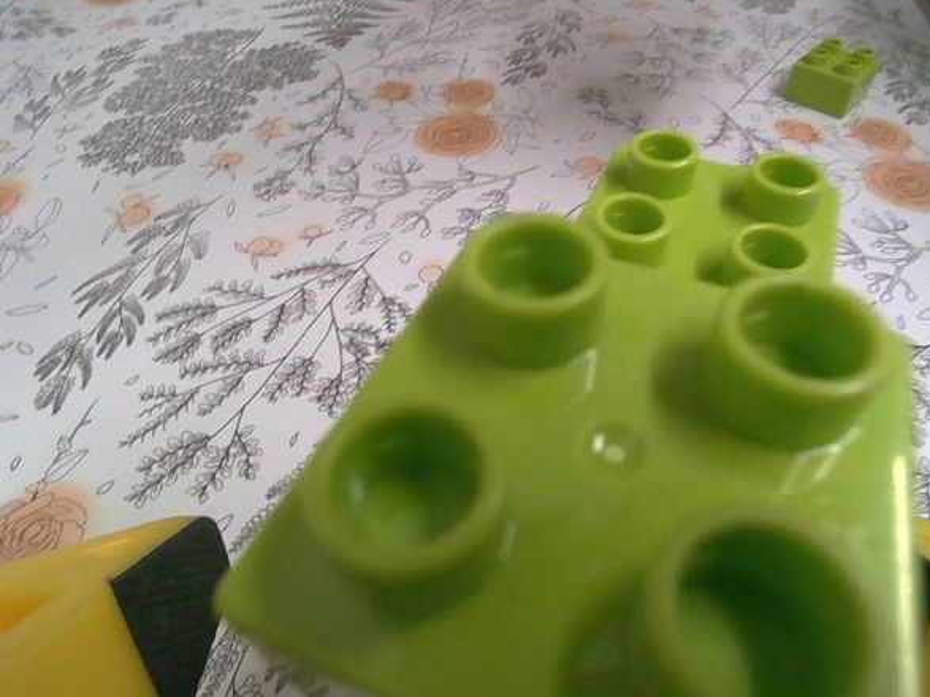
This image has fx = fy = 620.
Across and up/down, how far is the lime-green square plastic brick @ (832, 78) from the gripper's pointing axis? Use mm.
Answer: 151 right; 47 up
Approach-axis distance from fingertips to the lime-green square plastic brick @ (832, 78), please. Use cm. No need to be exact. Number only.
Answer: 25
